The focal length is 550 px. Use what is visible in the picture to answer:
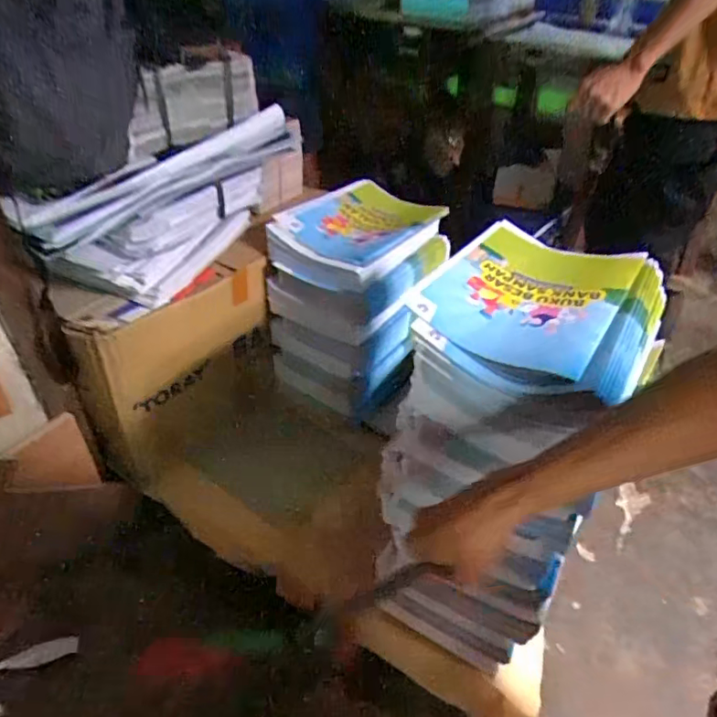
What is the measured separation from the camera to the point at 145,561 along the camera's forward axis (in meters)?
1.114

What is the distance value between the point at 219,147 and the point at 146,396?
19.09 inches

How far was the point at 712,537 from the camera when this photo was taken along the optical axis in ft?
4.113

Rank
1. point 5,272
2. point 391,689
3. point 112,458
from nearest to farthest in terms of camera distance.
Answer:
1. point 5,272
2. point 391,689
3. point 112,458

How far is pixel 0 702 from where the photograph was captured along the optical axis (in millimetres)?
932

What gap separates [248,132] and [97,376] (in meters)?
0.527

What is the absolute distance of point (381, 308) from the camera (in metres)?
1.112

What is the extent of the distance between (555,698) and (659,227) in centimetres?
104.2

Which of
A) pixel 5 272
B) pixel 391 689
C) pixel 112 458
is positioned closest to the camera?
pixel 5 272

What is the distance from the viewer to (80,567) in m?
1.064

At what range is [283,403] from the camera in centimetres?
127.5

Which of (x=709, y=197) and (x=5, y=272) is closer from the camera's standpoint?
(x=5, y=272)

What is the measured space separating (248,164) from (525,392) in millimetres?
739

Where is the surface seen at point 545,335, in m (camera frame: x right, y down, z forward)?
(0.220, -0.027, 0.641)

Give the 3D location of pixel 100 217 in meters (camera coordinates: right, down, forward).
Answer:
(-0.409, -0.224, 0.864)

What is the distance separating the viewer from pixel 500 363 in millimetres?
602

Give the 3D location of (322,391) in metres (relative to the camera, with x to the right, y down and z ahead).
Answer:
(-0.086, 0.079, 1.293)

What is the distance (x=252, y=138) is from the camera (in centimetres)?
103.0

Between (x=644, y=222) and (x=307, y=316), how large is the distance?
0.811 meters

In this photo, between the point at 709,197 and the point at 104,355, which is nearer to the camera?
the point at 104,355

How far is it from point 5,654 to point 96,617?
153 mm

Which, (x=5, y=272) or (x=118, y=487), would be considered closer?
(x=5, y=272)

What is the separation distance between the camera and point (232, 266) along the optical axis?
1.123m
